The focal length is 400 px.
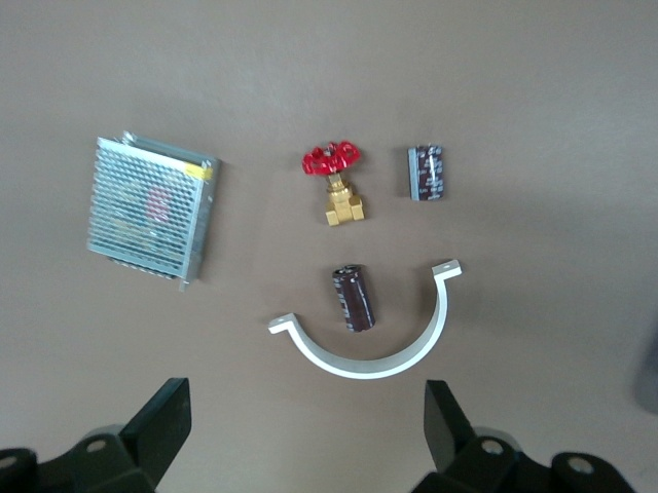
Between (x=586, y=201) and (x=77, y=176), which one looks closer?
(x=586, y=201)

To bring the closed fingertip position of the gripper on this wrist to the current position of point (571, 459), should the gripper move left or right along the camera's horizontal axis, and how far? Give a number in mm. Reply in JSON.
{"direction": "right", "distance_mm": 69}

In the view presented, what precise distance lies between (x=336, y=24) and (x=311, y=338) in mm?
307

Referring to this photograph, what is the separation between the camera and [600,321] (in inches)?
15.70

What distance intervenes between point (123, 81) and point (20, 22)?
0.348 feet

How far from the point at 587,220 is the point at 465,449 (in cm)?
34.8

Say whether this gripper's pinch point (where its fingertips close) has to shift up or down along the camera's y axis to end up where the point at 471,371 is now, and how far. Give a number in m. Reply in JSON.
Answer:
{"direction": "down", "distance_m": 0.067}

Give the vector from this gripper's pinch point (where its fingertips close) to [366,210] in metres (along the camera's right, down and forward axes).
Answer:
(0.044, -0.102, 0.226)

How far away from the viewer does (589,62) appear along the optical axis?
1.110 ft

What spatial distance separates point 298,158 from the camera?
382mm

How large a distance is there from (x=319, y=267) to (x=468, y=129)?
0.193m

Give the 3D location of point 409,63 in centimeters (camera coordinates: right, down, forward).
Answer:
(6.9, -16.6, 35.1)

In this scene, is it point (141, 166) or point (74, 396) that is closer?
point (141, 166)

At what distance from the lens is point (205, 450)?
1.593ft

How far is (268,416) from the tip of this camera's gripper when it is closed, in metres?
0.334

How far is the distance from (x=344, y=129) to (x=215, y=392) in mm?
328

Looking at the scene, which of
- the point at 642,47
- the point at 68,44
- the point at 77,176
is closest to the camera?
the point at 642,47

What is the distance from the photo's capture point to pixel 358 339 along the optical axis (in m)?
0.428

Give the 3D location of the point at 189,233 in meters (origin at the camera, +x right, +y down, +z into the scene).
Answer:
(-0.135, -0.016, 0.376)

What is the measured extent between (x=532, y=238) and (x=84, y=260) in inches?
18.32

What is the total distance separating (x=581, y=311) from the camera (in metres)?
0.397

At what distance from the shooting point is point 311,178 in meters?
0.386

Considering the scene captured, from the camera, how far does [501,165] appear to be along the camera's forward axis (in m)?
0.367

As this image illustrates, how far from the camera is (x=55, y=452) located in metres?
0.507

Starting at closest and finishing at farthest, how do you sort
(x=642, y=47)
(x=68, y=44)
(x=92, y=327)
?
1. (x=642, y=47)
2. (x=68, y=44)
3. (x=92, y=327)

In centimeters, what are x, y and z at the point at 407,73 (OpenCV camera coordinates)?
(6.7, -15.8, 35.3)

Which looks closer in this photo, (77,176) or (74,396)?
(77,176)
